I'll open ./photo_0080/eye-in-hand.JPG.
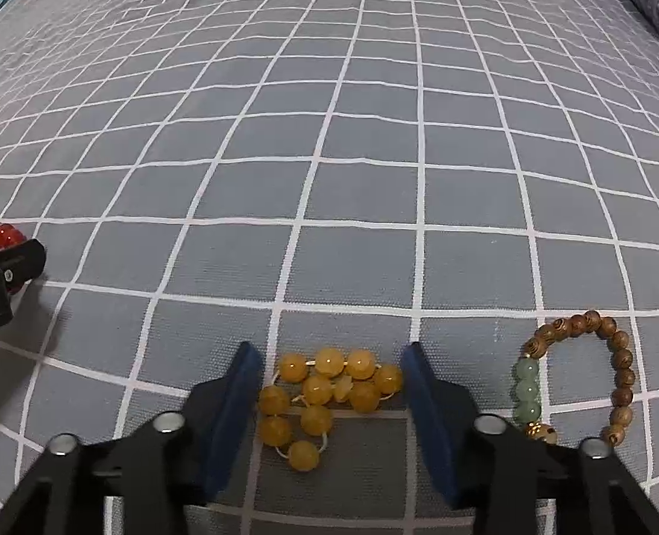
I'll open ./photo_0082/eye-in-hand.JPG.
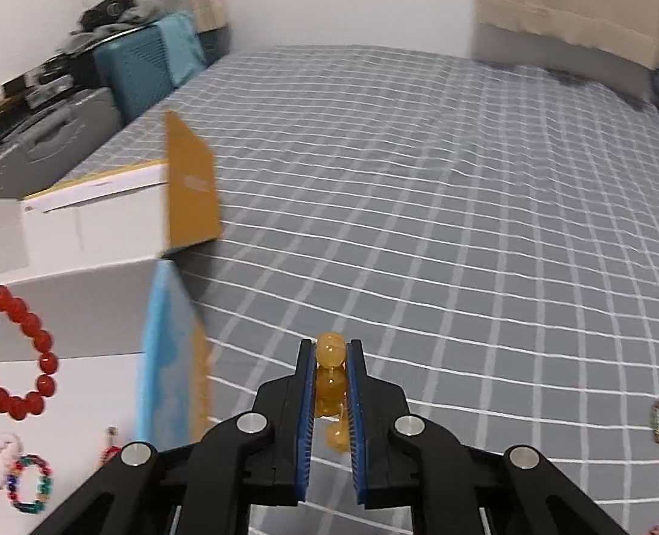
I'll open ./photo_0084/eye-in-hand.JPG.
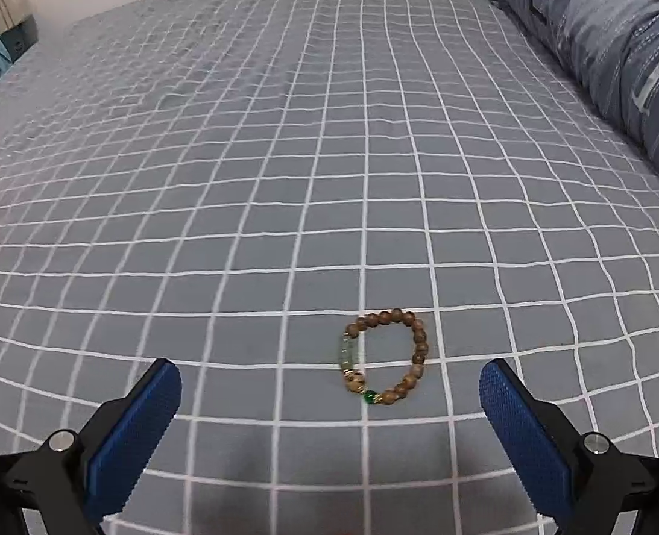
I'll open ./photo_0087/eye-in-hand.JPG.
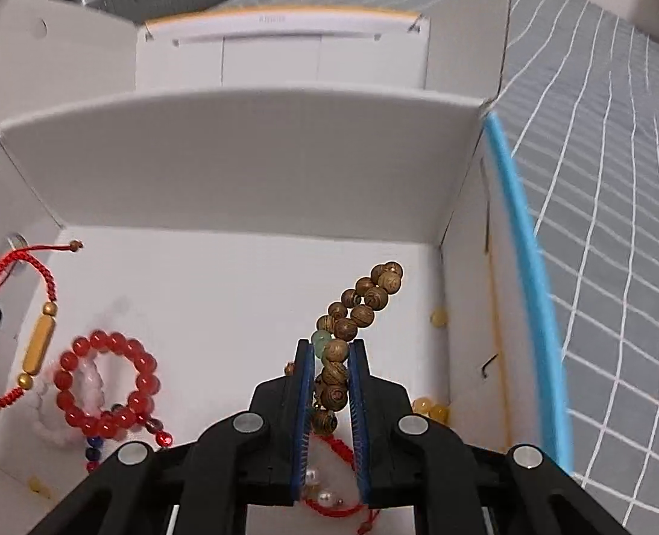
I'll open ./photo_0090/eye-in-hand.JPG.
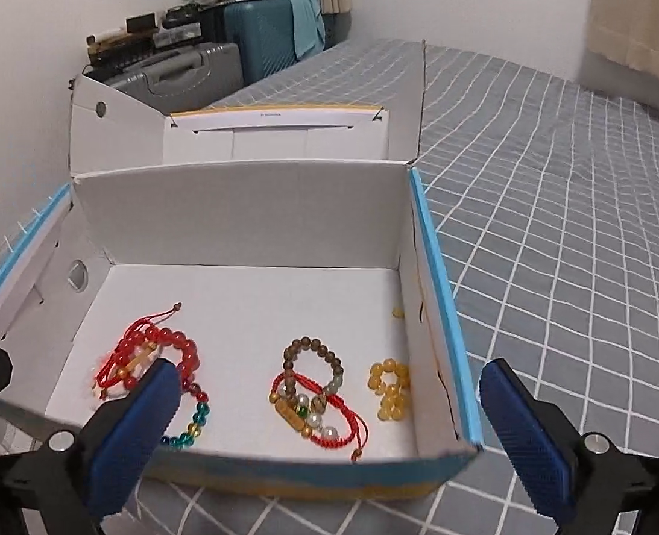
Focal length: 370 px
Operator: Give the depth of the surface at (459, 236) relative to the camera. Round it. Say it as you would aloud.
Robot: Forty-two centimetres
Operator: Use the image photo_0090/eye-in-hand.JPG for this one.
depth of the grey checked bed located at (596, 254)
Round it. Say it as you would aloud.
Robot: Thirty-nine centimetres
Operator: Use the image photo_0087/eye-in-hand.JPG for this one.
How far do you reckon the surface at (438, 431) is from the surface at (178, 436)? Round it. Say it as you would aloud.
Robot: Eighteen centimetres
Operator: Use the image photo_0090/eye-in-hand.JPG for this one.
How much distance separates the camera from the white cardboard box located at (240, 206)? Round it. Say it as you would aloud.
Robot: Thirty-three centimetres
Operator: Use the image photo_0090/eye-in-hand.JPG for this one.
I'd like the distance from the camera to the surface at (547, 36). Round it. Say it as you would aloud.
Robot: Eighty-five centimetres
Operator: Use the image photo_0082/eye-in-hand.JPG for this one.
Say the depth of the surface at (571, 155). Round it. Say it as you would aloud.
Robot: Sixty-two centimetres
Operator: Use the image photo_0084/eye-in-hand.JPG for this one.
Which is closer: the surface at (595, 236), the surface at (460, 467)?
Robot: The surface at (460, 467)
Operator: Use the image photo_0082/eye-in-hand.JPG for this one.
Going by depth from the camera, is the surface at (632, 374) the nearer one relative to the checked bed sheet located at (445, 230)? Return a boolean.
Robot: True
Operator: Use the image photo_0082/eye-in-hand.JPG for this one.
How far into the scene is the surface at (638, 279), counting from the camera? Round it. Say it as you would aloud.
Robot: Thirty-seven centimetres
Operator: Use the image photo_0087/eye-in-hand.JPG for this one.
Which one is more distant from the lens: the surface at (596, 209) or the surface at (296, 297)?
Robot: The surface at (596, 209)
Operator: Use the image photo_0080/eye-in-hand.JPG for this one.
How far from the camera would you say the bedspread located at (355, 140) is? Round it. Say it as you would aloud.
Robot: Eighteen centimetres
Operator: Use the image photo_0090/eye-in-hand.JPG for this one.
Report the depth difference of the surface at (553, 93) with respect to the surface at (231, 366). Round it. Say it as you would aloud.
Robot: Fifty-four centimetres
